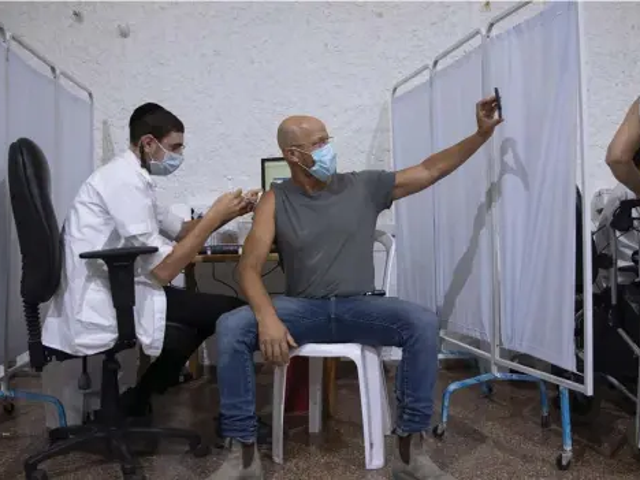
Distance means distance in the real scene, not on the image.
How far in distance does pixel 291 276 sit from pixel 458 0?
2.13 metres

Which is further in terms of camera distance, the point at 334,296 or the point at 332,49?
the point at 332,49

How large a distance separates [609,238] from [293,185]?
43.8 inches

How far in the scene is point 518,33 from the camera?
185 cm

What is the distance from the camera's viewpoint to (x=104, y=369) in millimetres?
1893

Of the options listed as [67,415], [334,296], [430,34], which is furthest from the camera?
[430,34]

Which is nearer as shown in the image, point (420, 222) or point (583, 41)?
point (583, 41)

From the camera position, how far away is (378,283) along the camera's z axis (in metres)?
3.16

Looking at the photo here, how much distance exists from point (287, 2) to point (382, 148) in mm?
923

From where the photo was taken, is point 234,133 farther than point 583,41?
Yes

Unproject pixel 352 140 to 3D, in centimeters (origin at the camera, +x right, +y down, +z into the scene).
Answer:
(17, -53, 326)

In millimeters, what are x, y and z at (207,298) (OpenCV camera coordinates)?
(-373, 195, 2066)

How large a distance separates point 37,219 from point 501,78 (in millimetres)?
1434

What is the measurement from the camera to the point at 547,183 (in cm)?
173

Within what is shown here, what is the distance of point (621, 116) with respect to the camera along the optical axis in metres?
3.32

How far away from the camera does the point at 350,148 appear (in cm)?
326

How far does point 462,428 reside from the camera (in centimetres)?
219

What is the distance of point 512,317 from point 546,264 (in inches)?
11.2

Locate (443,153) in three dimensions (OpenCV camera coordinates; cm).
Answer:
(39, -27, 193)

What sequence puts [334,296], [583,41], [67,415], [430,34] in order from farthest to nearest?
1. [430,34]
2. [67,415]
3. [334,296]
4. [583,41]

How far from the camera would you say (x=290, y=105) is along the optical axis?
10.7 ft

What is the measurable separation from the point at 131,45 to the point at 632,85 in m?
2.71

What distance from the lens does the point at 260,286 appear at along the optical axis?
1.80 m
